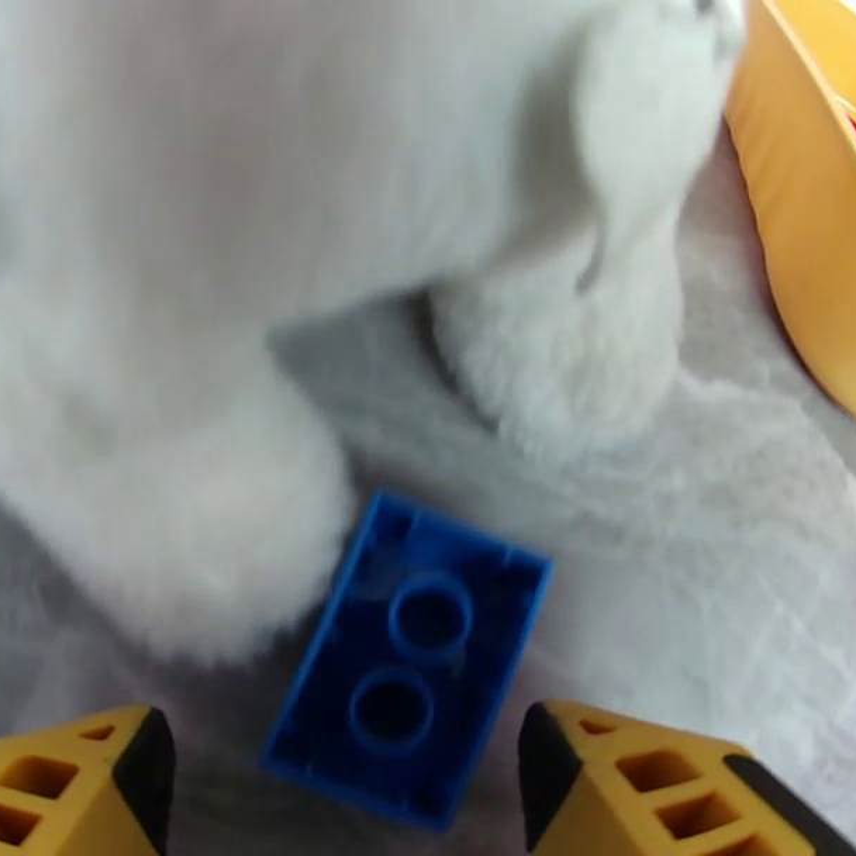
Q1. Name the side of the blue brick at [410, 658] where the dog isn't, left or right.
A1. right

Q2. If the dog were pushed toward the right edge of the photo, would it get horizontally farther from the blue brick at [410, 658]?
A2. no

